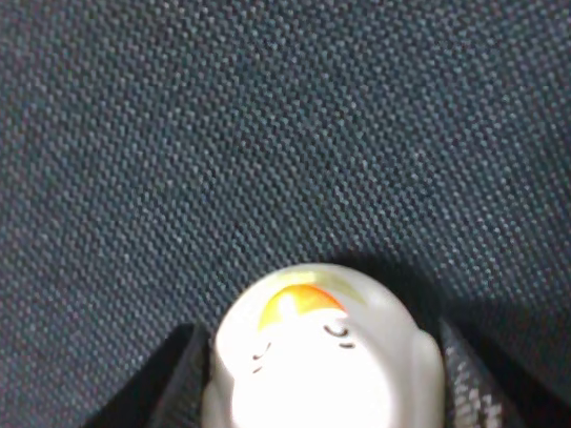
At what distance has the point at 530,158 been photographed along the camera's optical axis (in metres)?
0.128

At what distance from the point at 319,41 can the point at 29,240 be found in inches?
2.79

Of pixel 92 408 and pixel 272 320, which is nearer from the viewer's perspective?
pixel 272 320

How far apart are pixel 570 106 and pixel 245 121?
64mm

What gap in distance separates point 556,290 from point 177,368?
8.6 centimetres

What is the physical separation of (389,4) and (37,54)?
0.067 meters

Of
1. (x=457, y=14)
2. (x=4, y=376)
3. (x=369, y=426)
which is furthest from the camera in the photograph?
(x=4, y=376)

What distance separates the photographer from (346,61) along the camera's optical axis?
123 mm

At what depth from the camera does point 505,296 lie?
0.137 m

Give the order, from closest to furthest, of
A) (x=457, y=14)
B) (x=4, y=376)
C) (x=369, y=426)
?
1. (x=369, y=426)
2. (x=457, y=14)
3. (x=4, y=376)

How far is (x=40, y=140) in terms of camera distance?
127 millimetres

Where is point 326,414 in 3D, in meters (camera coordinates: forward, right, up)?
(0.095, 0.006, -0.029)

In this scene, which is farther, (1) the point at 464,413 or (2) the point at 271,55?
(2) the point at 271,55

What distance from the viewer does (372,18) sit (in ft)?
0.396

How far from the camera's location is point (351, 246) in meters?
0.134

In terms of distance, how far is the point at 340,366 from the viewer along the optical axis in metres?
0.097

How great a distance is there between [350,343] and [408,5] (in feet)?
0.210

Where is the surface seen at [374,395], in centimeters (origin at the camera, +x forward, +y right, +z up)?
(9.7, 1.3, -2.7)

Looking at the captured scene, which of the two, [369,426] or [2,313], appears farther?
[2,313]

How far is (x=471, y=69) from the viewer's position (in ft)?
0.405

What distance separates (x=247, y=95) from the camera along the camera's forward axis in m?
0.125

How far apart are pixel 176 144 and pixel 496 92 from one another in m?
0.064

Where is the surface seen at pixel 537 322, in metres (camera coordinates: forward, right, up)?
(0.139, 0.055, -0.024)
